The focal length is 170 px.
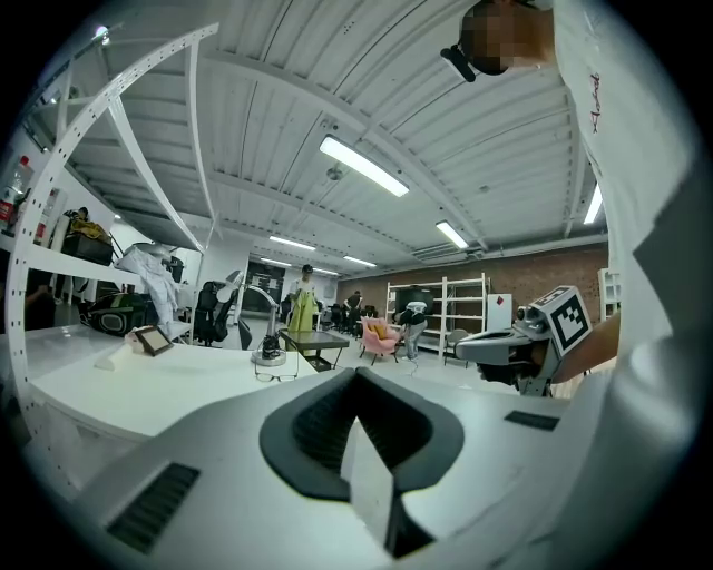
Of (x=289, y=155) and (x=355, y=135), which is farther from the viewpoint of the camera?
(x=289, y=155)

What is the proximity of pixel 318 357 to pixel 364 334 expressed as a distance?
1.403 metres

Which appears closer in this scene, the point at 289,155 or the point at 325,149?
the point at 325,149

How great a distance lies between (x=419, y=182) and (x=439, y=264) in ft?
11.422

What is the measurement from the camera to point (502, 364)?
15.6 centimetres

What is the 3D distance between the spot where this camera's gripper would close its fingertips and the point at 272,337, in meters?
0.649

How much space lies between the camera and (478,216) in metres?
2.696

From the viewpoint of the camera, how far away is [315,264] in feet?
17.516

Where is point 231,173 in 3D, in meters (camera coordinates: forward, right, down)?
(2.090, -2.005, -1.764)

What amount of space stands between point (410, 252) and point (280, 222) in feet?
11.689

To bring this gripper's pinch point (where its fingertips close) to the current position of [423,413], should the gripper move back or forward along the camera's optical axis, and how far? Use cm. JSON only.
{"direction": "back", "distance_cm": 6.0}

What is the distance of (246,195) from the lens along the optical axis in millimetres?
2723

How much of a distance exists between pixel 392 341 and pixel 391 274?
11.128 ft

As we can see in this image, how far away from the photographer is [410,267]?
533.4cm

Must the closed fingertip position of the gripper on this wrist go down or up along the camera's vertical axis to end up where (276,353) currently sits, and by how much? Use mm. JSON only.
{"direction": "down", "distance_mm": 254}

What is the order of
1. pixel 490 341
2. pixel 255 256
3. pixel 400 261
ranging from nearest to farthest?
pixel 490 341 → pixel 255 256 → pixel 400 261

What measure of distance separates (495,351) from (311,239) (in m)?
4.993

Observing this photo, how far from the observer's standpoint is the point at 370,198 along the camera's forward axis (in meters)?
2.745

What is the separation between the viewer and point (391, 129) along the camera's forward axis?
4.670 ft

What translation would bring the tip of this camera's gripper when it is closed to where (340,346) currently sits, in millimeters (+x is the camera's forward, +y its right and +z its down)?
(1605, -159, 645)

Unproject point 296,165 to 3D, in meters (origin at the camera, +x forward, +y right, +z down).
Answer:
(2.057, -0.823, -1.660)

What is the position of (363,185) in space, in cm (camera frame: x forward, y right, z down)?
(243.1, 14.3, -151.0)

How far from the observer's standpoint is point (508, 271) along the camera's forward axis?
10.722ft

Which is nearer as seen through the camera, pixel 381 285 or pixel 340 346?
pixel 340 346

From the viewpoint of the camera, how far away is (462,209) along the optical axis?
2535 mm

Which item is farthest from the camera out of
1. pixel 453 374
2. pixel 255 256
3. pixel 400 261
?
pixel 400 261

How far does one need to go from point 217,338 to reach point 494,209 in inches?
193.70
